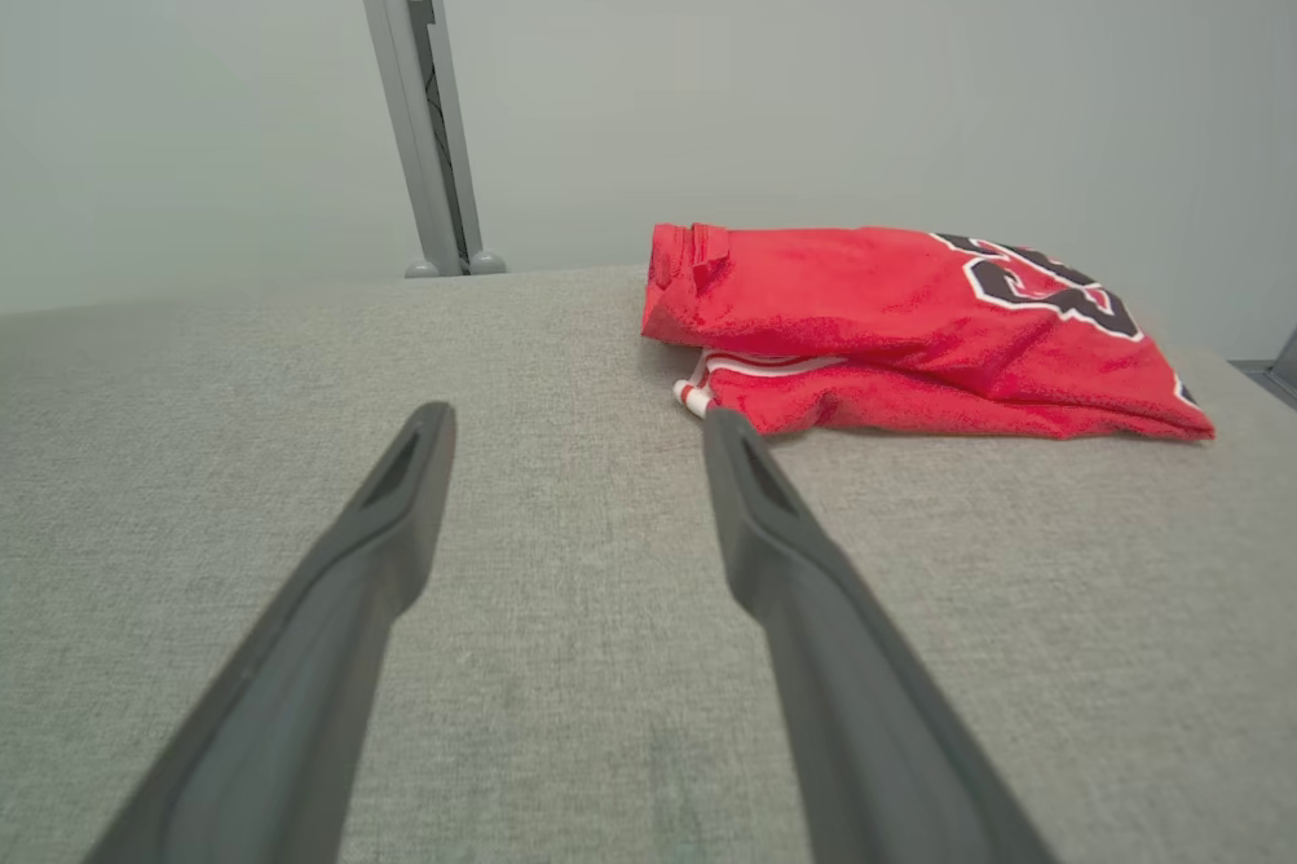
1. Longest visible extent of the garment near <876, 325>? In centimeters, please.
Roughly 21 cm
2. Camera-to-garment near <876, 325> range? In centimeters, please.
Roughly 24 cm
